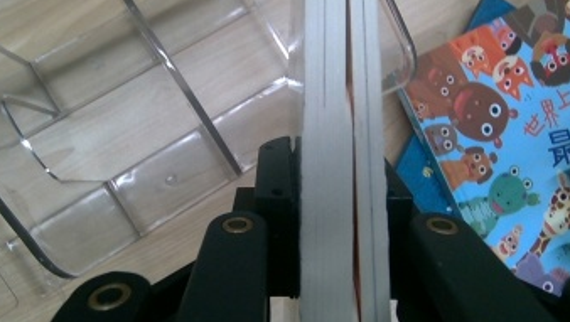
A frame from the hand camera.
In camera coordinates, the surface at (459, 265) has a depth of 6.4 cm.
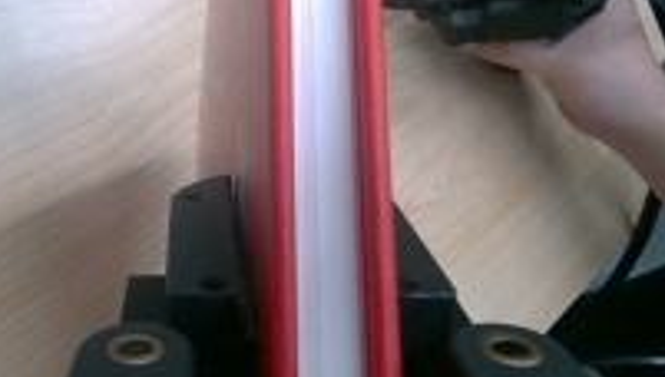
In camera coordinates, the surface at (597, 71) has a depth of 43.0 cm.
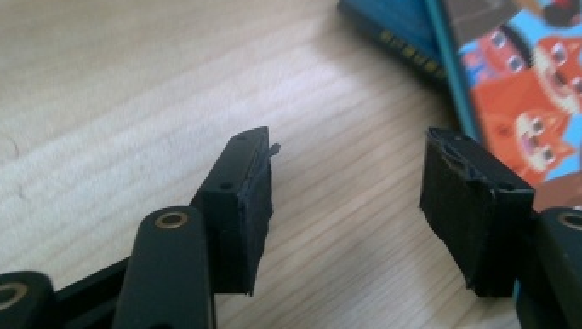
In camera coordinates, the surface at (155, 0) has a depth of 12.5 cm.
